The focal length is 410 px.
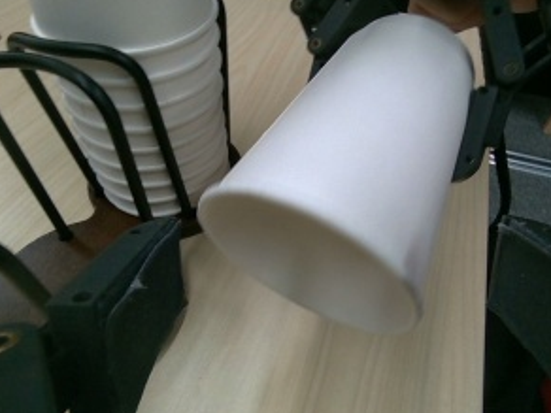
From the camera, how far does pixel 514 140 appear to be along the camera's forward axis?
1.38 meters

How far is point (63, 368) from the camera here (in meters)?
0.07

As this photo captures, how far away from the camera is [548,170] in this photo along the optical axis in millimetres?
1266

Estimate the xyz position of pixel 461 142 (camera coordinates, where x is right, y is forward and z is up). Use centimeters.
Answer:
(7.4, 16.0, 2.6)

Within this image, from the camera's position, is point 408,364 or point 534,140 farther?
point 534,140

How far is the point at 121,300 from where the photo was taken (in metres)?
0.07

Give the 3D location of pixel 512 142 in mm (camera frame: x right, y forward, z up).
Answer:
(814, 1365, 221)

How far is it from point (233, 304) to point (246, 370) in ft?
0.13

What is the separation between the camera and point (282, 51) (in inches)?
17.07

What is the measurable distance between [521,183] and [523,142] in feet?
0.69

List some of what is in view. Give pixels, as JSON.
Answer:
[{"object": "cups", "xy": [340, 176]}]

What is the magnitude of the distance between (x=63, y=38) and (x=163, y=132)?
2.28 inches

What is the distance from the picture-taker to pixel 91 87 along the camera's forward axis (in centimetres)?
16.3

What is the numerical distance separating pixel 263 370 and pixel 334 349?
0.133 ft

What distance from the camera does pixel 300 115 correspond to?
12.6 cm

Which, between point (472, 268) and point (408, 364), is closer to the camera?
point (408, 364)

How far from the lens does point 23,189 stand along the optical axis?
11.83 inches

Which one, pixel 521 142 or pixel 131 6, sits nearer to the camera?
pixel 131 6
